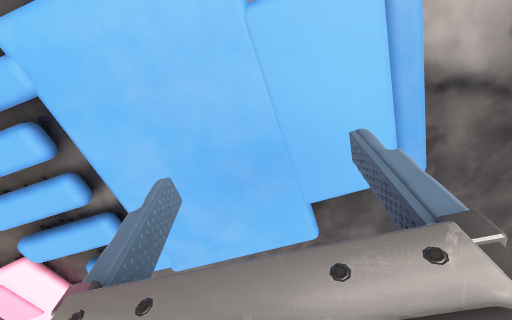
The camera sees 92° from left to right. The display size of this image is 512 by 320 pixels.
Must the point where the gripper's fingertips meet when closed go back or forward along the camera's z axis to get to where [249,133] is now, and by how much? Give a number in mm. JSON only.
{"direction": "forward", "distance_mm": 98}

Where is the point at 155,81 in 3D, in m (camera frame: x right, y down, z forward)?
(-0.092, -0.072, 0.228)

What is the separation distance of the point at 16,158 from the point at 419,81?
1.338 ft

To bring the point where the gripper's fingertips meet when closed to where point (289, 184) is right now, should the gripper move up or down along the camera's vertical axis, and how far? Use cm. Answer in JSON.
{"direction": "down", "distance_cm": 2.2}

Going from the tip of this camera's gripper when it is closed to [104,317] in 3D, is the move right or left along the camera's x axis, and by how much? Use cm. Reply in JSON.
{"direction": "left", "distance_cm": 4.2}

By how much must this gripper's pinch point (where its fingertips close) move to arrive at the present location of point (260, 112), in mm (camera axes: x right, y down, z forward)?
(2, -51, 87)

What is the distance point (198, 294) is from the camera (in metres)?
0.063

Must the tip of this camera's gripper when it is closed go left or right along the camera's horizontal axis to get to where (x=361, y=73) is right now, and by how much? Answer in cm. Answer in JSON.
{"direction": "right", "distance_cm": 9.2}

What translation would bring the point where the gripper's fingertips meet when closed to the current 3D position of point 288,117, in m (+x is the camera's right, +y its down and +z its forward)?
(0.030, -0.047, 0.089)

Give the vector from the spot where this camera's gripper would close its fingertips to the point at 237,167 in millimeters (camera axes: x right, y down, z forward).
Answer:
(-22, 3, 117)

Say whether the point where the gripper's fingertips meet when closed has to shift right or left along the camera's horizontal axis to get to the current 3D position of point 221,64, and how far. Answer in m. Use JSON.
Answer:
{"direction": "left", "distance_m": 0.032}

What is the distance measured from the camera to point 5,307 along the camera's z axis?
40.0 centimetres

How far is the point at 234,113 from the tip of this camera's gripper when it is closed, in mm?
104

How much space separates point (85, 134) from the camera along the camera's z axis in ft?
0.834

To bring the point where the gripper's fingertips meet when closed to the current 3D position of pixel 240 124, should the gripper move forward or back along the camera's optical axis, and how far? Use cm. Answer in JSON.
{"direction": "forward", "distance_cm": 9.3}

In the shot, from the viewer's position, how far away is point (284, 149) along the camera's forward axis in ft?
0.856

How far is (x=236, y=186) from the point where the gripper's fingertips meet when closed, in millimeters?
134

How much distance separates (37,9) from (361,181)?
338 mm

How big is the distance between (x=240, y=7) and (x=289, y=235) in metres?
0.256

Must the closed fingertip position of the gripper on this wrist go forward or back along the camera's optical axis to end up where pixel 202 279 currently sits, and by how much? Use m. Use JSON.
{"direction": "back", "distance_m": 0.088}
